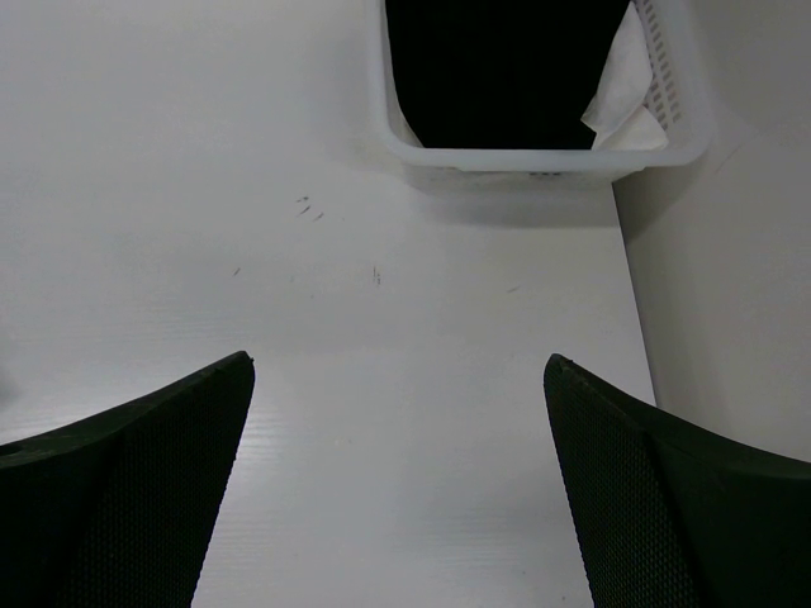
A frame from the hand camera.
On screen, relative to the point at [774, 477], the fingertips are higher.
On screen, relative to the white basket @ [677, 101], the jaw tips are lower.
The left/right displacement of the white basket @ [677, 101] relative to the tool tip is 23 centimeters right.
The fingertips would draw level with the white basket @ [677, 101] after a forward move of 32 centimeters.
